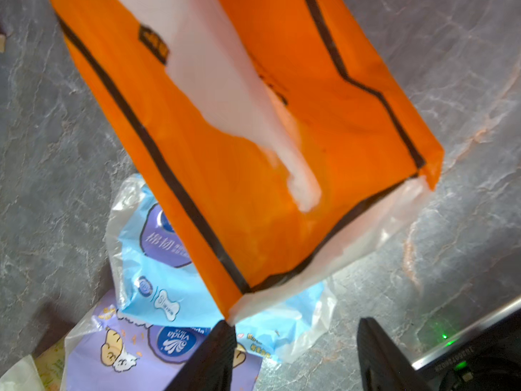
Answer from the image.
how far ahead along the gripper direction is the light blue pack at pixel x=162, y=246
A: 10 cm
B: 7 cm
B: 7 cm
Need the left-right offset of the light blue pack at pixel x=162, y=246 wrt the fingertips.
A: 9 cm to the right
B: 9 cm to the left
B: 9 cm to the left
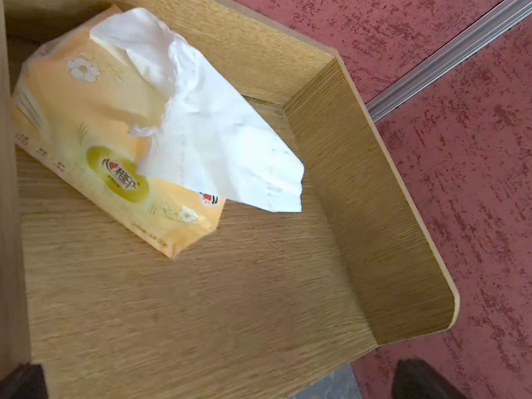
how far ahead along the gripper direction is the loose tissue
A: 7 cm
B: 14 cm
B: 14 cm
